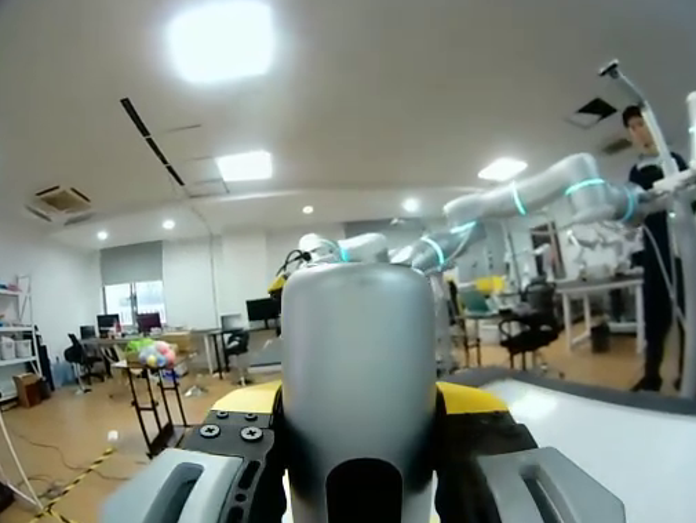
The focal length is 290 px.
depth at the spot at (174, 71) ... 5 feet
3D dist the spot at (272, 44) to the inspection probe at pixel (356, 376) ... 7 feet
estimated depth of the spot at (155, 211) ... 12 feet
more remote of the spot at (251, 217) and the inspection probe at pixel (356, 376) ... the spot at (251, 217)
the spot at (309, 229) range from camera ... 18 feet
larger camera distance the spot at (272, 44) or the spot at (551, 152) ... the spot at (551, 152)
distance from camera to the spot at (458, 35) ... 5 feet
